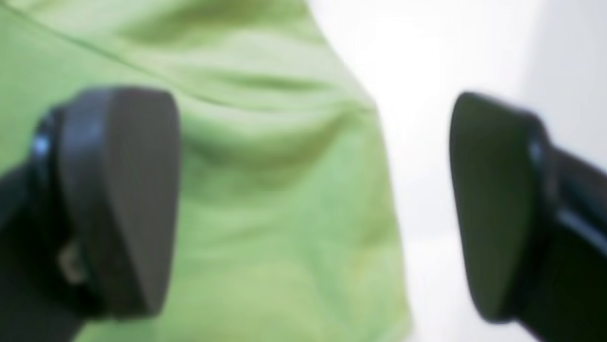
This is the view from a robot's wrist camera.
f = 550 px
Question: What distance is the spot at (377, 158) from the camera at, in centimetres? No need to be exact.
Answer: 24

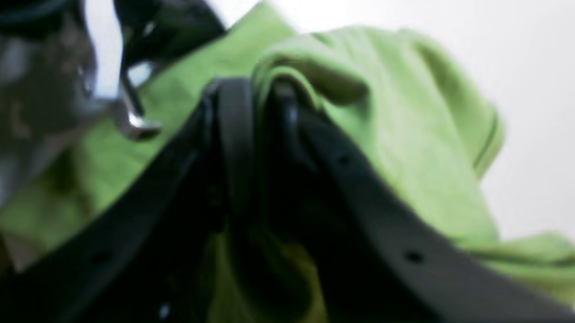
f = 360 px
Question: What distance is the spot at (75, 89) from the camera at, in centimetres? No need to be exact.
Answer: 20

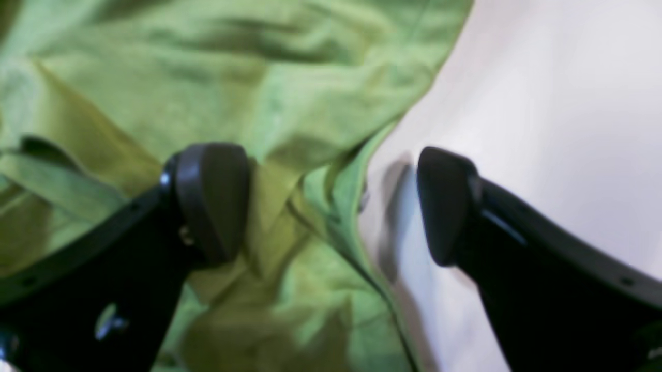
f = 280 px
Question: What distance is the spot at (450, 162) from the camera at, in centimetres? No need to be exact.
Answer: 8

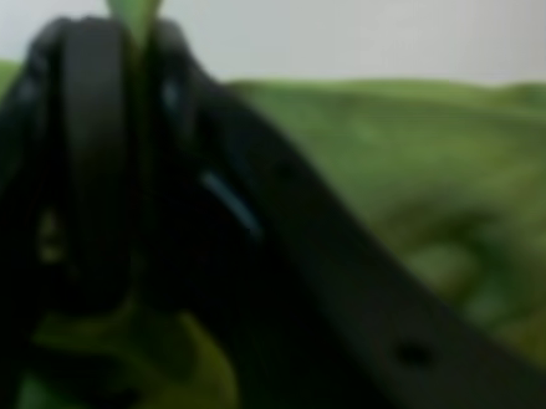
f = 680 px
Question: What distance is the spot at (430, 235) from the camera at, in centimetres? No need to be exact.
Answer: 15

